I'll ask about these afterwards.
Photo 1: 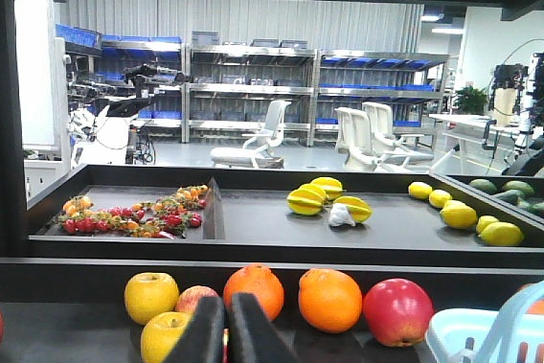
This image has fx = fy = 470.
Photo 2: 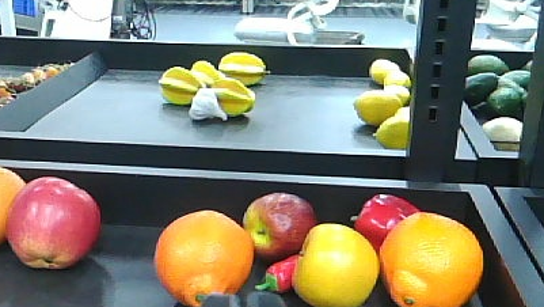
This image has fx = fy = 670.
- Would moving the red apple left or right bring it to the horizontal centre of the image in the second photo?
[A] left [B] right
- [B] right
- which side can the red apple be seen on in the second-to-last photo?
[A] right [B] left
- [A] right
